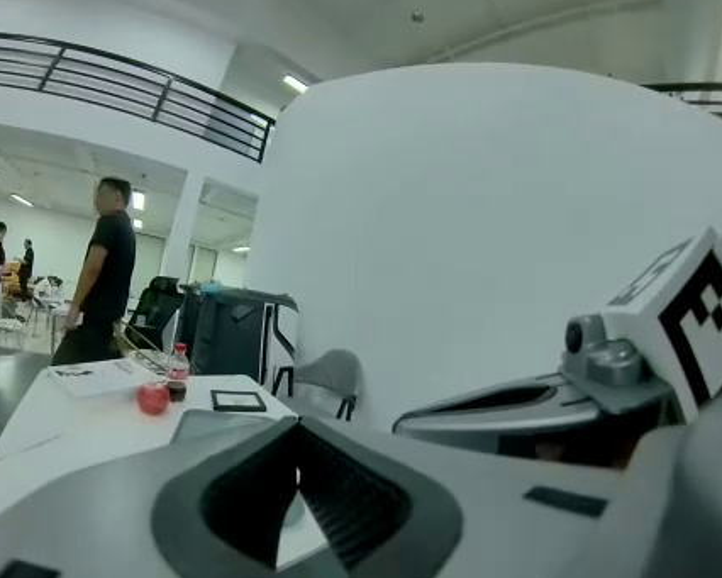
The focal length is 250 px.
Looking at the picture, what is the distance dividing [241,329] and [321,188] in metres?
1.411

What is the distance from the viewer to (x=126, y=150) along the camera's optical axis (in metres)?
1.804

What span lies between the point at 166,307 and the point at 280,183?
5.943ft

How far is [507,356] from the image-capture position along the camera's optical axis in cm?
112.6

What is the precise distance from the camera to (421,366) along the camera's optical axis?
4.457ft

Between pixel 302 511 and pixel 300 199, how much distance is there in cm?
240.7

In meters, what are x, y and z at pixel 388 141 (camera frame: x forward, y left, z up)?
(1.756, -0.241, 1.064)

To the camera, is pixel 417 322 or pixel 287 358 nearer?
pixel 417 322

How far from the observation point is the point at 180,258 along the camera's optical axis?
2.355 meters

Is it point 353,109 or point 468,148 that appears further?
point 353,109

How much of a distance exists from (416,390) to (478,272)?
0.682m

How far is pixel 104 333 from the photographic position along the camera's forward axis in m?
0.981

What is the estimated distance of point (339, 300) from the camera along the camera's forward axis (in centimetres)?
179.3

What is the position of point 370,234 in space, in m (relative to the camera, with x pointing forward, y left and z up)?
(1.732, -0.069, 0.364)

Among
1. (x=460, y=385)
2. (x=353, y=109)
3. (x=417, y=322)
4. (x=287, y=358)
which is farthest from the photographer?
(x=353, y=109)

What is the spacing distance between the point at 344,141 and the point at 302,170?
57.5cm

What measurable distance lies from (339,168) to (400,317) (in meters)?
1.356

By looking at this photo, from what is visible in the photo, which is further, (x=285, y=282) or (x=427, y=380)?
(x=285, y=282)

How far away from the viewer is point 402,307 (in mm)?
1493

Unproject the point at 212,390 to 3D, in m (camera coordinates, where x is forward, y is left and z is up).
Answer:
(0.640, 0.427, -0.310)

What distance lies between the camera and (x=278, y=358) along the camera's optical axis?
1625 millimetres

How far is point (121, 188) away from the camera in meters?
1.064

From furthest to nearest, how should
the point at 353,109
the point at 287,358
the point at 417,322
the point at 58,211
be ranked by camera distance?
the point at 58,211, the point at 353,109, the point at 287,358, the point at 417,322
